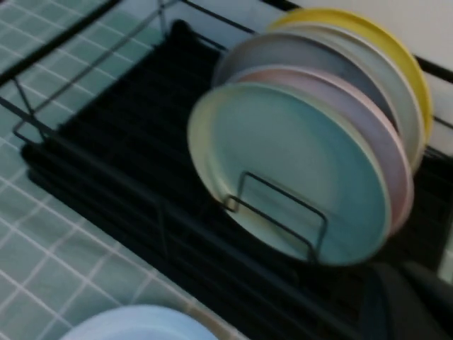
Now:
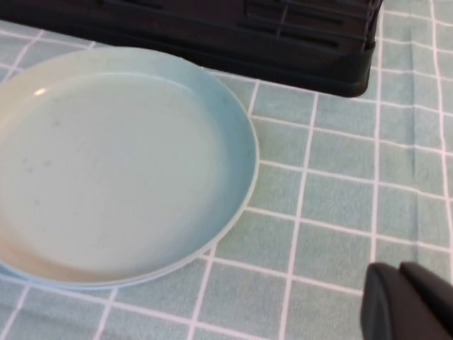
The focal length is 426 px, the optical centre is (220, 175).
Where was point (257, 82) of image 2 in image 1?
out of view
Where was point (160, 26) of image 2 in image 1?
[204, 270]
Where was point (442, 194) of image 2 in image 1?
out of view
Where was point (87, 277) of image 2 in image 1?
out of view
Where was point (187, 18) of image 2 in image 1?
[228, 269]
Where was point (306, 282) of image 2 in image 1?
out of view
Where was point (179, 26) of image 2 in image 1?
[220, 274]
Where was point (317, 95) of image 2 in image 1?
out of view
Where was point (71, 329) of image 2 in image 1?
out of view
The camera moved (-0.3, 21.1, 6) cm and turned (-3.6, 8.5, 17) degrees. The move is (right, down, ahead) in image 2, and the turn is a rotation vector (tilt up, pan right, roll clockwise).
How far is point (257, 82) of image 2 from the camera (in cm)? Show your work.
In image 1: out of view, so can't triangulate
Depth ≈ 36.4 cm
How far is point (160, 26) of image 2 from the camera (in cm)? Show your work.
In image 1: (204, 270)
Lens distortion: small
Without the rotation = (204, 270) rotated by (3.6, -8.5, -17) degrees = (166, 253)
Shift in y = 253 - 26 = 227 px
Pixels from centre = 253 - 175 = 78 px
Depth = (focal length × move down - pixels from centre × move ahead) / shift = (426 × 21.1 - 78 × 6) / 227 = (8988.6 - 468) / 227 = 8520.6 / 227 = 37.5 cm
